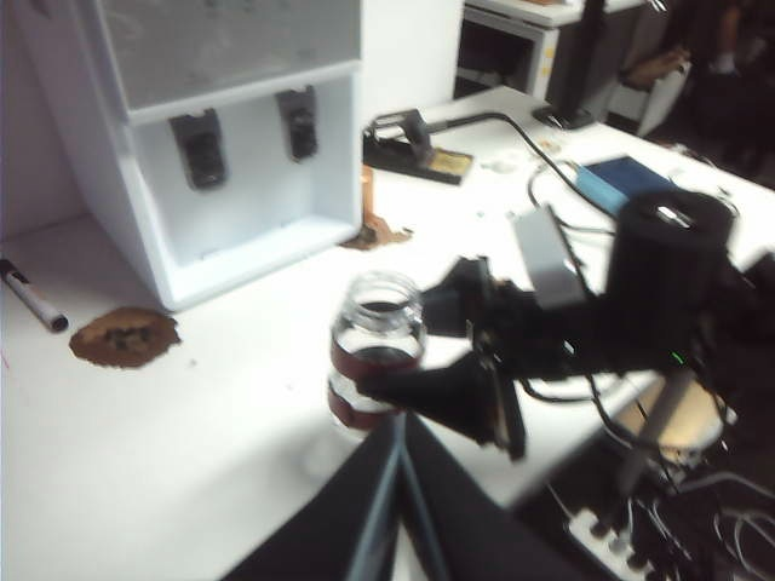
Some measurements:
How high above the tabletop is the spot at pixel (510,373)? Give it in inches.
about 6.3 inches
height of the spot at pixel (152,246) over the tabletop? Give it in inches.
about 3.4 inches
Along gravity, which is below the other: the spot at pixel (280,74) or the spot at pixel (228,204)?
the spot at pixel (228,204)
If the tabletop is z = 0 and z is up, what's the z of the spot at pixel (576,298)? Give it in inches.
about 8.2 inches
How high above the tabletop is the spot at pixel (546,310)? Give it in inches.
about 7.7 inches
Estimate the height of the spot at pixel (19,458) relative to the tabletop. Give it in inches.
about 0.0 inches
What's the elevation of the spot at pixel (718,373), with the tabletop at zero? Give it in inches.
about 6.2 inches
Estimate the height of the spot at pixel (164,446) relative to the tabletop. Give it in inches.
about 0.0 inches
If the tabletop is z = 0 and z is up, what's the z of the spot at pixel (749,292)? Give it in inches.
about 8.0 inches
